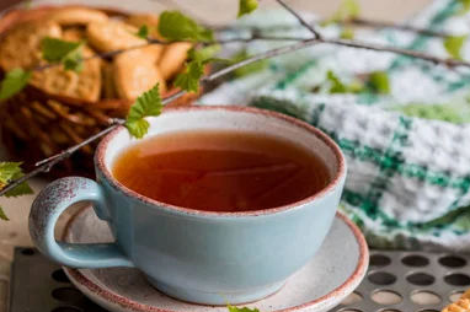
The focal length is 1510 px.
**The rim of teacup at x=223, y=214: less than 100 cm from camera?
A. No B. Yes**
B.

**what is distance between the rim of teacup at x=223, y=214 and the cup handle at x=51, y=216
A. 3.7 cm B. 14.7 cm C. 29.1 cm D. 7.4 cm**
D.

**How far into the scene is the cup handle, counting from the camera?
A. 135.5 cm B. 62.8 cm C. 292.3 cm**
B.

**is the blue ceramic teacup at x=196, y=234 closer than 130 cm to the camera
A. No B. Yes**
B.

**Work out how far pixel x=16, y=206 is from the camera's viewpoint.
A. 36.8 cm B. 319.5 cm C. 75.6 cm D. 155.4 cm**
C.

